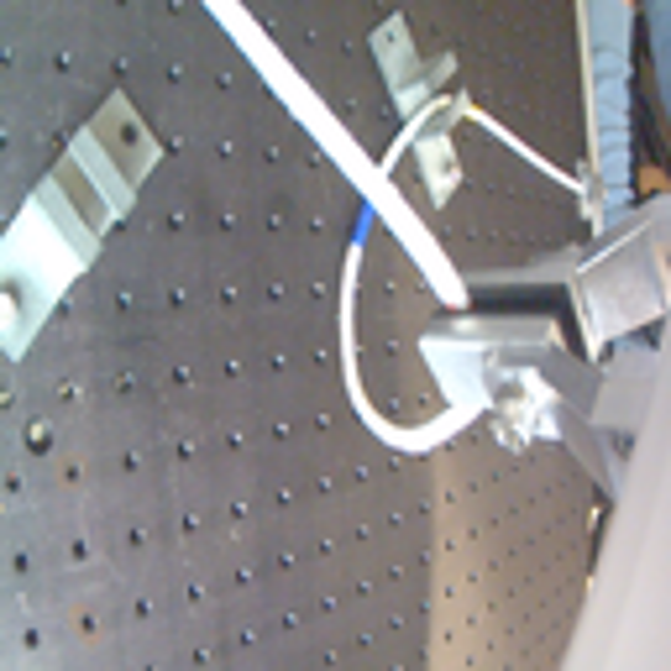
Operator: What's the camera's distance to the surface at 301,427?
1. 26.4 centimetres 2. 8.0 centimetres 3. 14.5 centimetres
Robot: 1. 26.4 centimetres
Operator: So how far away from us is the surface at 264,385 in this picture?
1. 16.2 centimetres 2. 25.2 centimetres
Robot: 2. 25.2 centimetres
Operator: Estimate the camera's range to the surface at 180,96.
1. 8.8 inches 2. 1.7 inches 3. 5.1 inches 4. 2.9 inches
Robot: 1. 8.8 inches
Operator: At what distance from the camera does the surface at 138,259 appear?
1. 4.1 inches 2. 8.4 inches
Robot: 2. 8.4 inches
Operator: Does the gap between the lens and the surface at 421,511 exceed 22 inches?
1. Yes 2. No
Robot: 2. No
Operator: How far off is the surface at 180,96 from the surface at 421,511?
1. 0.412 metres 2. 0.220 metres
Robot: 2. 0.220 metres
